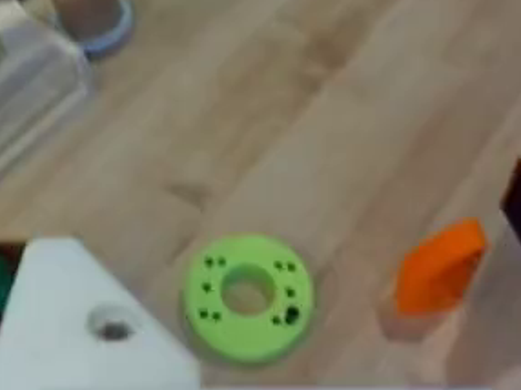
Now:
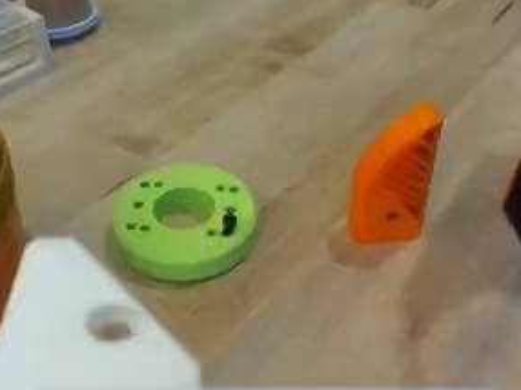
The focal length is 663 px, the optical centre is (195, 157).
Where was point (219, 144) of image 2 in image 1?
[269, 192]
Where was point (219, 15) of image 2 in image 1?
[252, 8]
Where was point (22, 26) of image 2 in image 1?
[62, 62]
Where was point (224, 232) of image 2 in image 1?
[288, 320]
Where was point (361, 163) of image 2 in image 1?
[411, 261]
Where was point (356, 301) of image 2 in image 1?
[404, 378]
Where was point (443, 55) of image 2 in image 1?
[481, 63]
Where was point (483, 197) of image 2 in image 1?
[517, 254]
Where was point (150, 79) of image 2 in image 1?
[192, 104]
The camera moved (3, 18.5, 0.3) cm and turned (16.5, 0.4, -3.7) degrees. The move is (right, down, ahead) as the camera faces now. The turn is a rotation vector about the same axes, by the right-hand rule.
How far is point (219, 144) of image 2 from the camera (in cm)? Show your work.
Match in image 1: (269, 192)
Lens distortion: small
With the camera's turn undone = (269, 192) rotated by (-16.5, -0.4, 3.7) degrees = (260, 397)
Disparity in y = 397 - 144 = 253 px
Pixels from centre = 397 - 157 = 240 px
Depth = (focal length × move down - pixels from centre × move ahead) / disparity = (663 × 18.5 - 240 × 0.3) / 253 = (12265.5 - 72) / 253 = 12193.5 / 253 = 48.2 cm
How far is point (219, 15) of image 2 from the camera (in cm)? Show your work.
Match in image 1: (252, 8)
Lens distortion: small
With the camera's turn undone = (252, 8) rotated by (-16.5, -0.4, 3.7) degrees = (249, 205)
Disparity in y = 205 - 15 = 190 px
Pixels from centre = 205 - 157 = 48 px
Depth = (focal length × move down - pixels from centre × move ahead) / disparity = (663 × 18.5 - 48 × 0.3) / 190 = (12265.5 - 14.4) / 190 = 12251.1 / 190 = 64.5 cm
